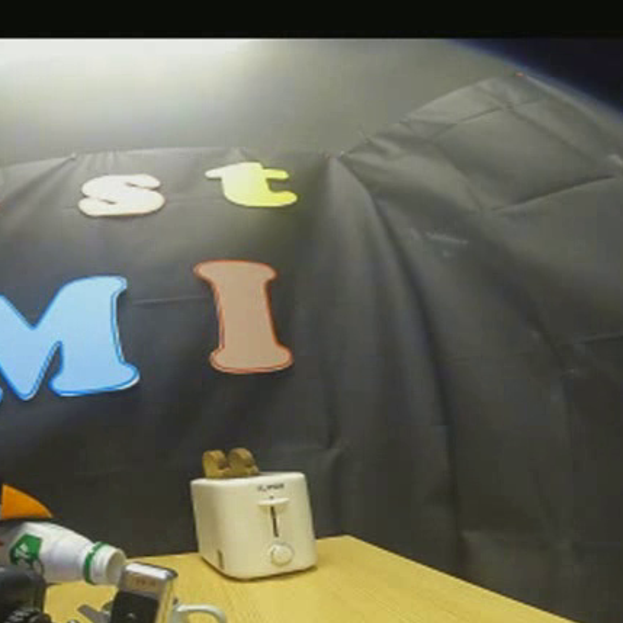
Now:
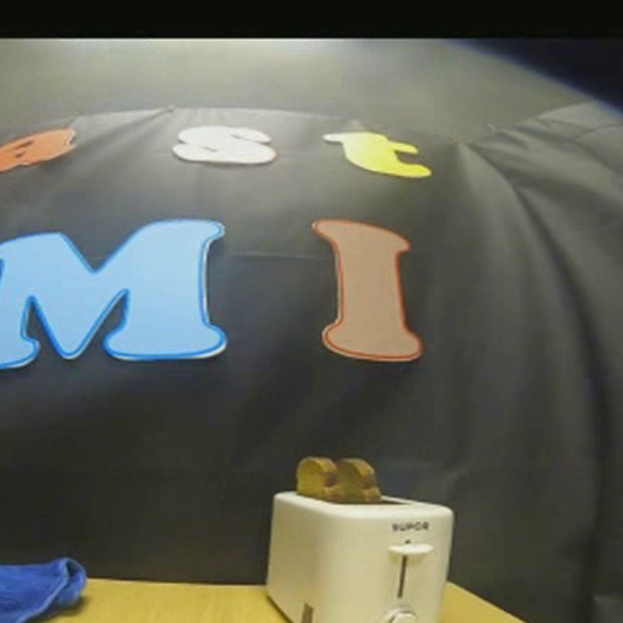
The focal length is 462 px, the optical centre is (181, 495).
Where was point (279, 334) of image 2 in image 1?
[179, 362]
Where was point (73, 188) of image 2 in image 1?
[2, 249]
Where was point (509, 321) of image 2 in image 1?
[364, 324]
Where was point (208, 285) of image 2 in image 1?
[120, 331]
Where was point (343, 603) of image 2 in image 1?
[239, 545]
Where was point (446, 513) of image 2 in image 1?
[299, 476]
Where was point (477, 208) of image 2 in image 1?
[338, 224]
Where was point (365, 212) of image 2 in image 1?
[240, 247]
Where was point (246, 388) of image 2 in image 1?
[159, 406]
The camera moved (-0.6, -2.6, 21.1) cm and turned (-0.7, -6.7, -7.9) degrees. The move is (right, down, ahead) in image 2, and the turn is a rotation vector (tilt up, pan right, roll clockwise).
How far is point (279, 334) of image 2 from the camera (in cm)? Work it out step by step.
Same point in image 1: (179, 362)
Lens distortion: too large to triangulate
Estimated depth ≈ 57.1 cm
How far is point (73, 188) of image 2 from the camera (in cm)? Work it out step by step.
Same point in image 1: (2, 249)
Lens distortion: too large to triangulate
Estimated depth ≈ 62.0 cm
